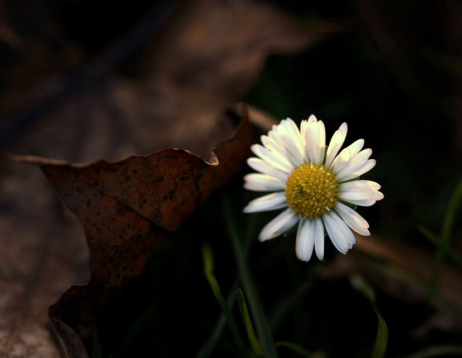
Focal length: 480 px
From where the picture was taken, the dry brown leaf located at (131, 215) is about 3 inches away.
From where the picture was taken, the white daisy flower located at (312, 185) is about 3 inches away.
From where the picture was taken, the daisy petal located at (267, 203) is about 3 inches away.
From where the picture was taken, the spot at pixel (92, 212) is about 3 inches away.
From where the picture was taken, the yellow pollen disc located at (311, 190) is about 3 inches away.
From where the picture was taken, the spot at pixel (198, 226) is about 4 inches away.
